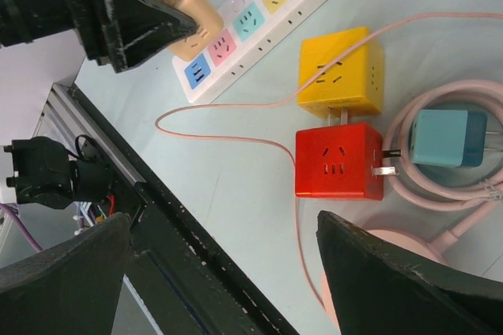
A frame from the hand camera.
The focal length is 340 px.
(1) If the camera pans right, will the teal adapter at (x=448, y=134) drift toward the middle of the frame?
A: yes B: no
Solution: A: yes
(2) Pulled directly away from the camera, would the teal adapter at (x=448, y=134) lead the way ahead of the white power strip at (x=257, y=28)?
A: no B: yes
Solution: A: no
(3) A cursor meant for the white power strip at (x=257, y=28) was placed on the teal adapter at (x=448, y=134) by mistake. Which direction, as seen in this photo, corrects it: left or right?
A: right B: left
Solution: B: left
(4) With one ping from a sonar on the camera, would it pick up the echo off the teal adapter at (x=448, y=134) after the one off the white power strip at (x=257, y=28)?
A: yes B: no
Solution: B: no
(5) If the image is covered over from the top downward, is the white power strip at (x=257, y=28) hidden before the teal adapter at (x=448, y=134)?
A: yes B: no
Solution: A: yes
